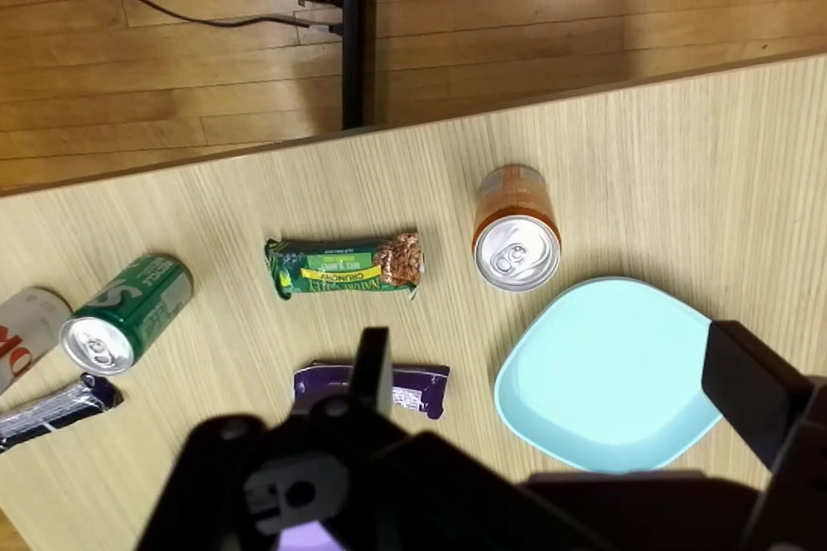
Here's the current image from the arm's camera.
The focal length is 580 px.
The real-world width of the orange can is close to 5 cm.
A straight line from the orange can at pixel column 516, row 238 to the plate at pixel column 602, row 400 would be 24 cm long.
